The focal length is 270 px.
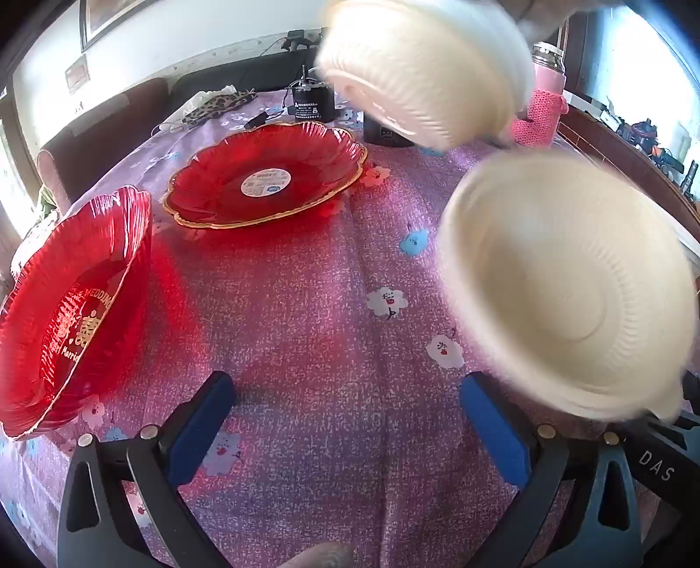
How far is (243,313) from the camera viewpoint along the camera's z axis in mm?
132

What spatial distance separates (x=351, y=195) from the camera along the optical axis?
0.622ft

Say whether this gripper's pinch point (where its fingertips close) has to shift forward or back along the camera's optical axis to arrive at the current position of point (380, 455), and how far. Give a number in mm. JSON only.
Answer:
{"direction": "back", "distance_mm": 38}

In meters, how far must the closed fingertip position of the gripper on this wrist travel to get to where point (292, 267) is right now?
0.063

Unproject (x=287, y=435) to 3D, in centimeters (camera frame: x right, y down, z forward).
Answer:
(-2.5, 5.7, 9.7)

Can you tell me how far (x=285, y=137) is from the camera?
8.78 inches

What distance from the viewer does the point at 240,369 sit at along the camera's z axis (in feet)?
0.374

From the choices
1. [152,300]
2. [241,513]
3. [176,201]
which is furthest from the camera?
[176,201]

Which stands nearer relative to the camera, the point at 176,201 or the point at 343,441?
the point at 343,441

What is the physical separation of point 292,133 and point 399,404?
24.5cm

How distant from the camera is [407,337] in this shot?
12.4cm

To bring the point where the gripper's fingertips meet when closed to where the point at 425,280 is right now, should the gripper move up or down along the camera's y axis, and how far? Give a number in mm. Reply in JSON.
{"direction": "up", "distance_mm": 43}

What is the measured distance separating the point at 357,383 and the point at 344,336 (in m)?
0.024

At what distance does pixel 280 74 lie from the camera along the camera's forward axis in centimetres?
98.0

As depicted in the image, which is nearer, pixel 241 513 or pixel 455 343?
pixel 241 513

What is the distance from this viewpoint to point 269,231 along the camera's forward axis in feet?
0.555

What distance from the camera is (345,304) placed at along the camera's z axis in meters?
0.135

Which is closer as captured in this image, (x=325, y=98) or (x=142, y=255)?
(x=142, y=255)

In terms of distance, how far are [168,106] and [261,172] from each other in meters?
1.600

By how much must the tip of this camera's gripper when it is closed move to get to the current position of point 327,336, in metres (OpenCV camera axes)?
(-0.009, -0.016, -0.006)

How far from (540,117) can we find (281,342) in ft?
1.411

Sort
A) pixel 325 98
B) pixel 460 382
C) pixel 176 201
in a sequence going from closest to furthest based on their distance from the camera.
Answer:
pixel 460 382
pixel 176 201
pixel 325 98

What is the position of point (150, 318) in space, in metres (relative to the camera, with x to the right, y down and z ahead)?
(-0.118, 0.014, 0.129)

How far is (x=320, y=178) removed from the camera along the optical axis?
0.205 metres

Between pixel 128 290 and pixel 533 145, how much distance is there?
19.12 inches

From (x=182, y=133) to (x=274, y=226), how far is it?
394 mm

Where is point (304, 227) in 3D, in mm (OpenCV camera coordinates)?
(-28, -44, 170)
